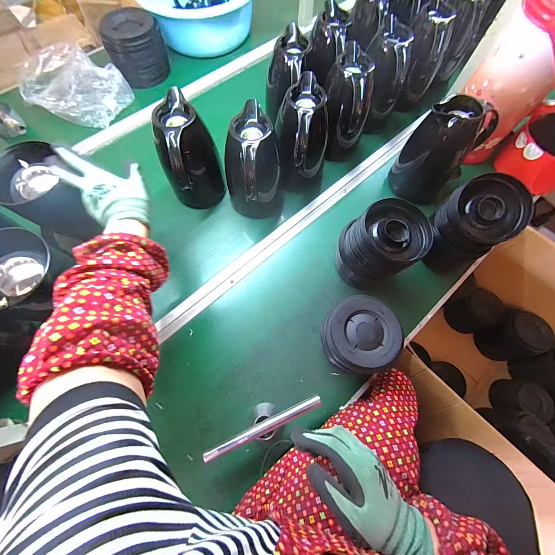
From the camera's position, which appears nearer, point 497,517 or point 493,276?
point 497,517

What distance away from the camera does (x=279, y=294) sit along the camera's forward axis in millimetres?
550

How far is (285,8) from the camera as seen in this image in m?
0.881

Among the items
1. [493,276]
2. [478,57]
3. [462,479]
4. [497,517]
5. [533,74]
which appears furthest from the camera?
[493,276]

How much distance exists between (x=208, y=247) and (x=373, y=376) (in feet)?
1.459

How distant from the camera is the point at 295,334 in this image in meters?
0.521

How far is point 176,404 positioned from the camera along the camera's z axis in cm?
46.7

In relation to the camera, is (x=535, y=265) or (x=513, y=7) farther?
(x=535, y=265)

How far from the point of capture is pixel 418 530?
274 millimetres

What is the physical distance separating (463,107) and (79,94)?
94.6 cm

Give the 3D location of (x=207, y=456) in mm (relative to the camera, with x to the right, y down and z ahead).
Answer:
(-109, 277, 394)

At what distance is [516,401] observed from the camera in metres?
0.796

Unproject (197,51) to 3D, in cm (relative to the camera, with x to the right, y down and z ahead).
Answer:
(-25.6, -72.4, 81.2)

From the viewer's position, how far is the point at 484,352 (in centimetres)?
88.0

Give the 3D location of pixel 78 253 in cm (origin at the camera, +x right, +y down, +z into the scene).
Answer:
(-25.5, -3.1, 32.5)

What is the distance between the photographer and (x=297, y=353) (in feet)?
1.672

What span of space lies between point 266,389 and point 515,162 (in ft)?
2.648

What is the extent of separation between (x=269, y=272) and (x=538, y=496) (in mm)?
670

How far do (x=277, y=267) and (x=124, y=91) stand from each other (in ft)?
2.257

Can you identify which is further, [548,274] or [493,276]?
[493,276]

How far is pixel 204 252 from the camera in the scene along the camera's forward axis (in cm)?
59.2

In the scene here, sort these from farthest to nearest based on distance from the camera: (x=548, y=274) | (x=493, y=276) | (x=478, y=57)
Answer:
(x=493, y=276) > (x=548, y=274) > (x=478, y=57)

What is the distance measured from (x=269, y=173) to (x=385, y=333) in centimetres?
37.8
